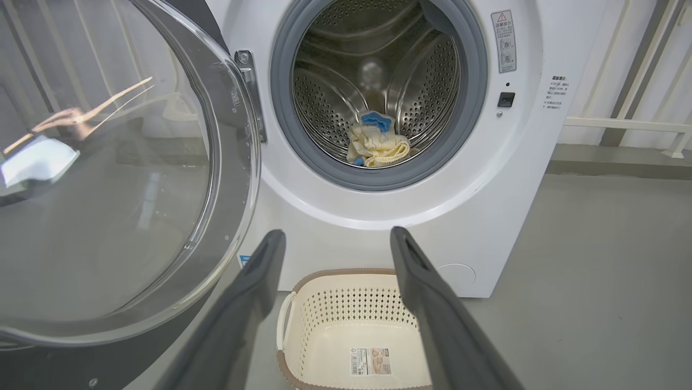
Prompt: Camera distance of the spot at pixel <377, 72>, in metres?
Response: I'd say 0.698 metres.

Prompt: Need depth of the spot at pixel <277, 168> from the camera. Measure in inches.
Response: 18.5 inches or so.

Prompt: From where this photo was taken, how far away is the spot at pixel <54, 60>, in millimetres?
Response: Looks like 170 millimetres.

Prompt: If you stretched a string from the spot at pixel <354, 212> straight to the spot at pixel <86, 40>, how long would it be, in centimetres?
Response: ~41.9 centimetres

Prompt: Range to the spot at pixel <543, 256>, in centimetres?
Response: It's roughly 73.8 centimetres from the lens.

